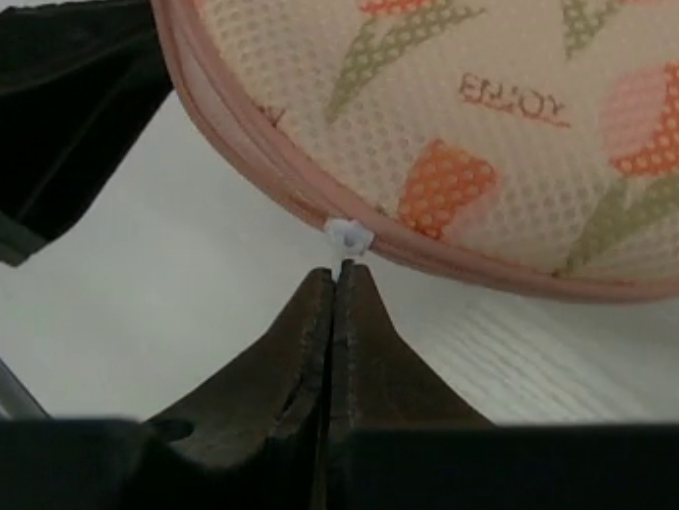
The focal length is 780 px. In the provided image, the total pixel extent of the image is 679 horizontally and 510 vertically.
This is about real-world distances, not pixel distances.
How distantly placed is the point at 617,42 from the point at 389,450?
146 mm

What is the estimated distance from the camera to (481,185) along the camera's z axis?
151 mm

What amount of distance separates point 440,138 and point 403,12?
0.029 meters

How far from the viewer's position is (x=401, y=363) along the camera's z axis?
97mm

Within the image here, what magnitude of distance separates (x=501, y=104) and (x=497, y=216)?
2.3 cm

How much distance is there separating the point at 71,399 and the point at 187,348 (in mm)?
80

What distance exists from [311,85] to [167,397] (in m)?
0.216

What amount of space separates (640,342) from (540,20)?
0.377ft

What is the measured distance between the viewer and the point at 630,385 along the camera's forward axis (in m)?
0.232

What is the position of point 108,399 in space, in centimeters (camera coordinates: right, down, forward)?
(-10.4, 6.5, 36.1)

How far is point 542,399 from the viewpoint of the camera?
24.7cm

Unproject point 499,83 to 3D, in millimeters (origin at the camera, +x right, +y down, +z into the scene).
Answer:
(33, -35, 155)

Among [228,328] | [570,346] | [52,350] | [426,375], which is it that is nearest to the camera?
[426,375]

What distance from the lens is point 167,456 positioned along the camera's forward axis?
0.039 m

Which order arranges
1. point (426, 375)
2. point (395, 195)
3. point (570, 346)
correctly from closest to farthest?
1. point (426, 375)
2. point (395, 195)
3. point (570, 346)

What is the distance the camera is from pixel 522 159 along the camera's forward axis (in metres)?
0.151

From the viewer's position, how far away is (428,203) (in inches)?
5.96

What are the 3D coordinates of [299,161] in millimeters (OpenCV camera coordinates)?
(-8, -19, 156)

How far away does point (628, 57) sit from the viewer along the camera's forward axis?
6.17 inches

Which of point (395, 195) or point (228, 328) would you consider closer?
point (395, 195)

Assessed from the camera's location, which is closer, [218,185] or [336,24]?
[336,24]

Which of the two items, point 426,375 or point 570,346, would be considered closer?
point 426,375

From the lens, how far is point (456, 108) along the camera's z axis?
0.505 ft
